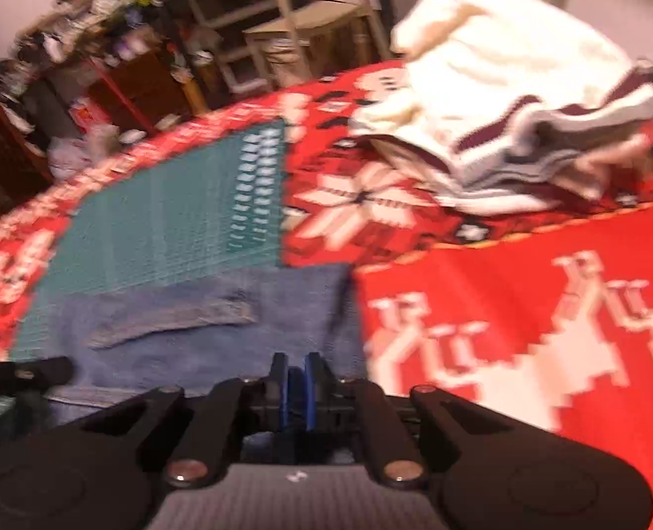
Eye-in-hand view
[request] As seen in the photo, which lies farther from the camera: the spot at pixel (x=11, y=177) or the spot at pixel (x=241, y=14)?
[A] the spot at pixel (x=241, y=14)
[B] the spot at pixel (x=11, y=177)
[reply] [B]
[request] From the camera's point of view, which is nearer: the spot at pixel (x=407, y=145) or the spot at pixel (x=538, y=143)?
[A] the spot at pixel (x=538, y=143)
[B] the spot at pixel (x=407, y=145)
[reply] [A]
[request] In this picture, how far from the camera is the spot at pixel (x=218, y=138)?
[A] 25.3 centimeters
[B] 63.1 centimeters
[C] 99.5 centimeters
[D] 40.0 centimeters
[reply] [D]
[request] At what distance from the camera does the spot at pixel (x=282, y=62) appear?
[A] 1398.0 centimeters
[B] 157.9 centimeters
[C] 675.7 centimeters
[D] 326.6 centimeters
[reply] [B]
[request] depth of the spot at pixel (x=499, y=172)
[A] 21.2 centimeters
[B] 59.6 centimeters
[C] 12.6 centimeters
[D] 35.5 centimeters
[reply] [A]
